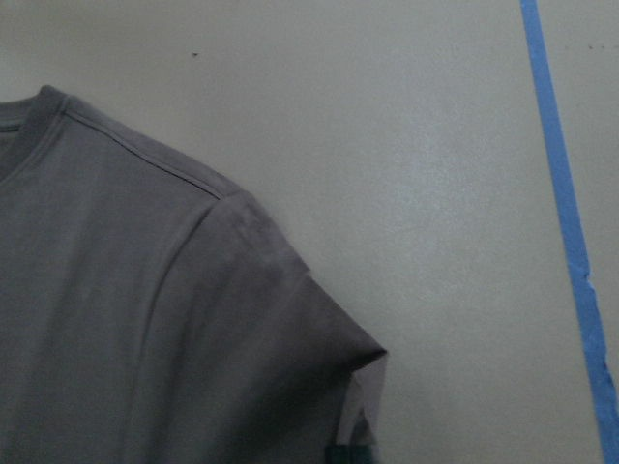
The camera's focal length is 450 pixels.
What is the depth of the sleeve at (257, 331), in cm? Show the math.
True size: about 11.0 cm
Edges: (150, 322), (377, 343)
Size in pixels = sqrt((377 - 150)^2 + (343 - 322)^2) = 228 px
Depth = focal length * true size / size in pixels = 450 * 11.0 / 228 = 21.7 cm
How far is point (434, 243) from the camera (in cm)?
22.5
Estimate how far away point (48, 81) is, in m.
0.30
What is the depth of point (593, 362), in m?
0.20
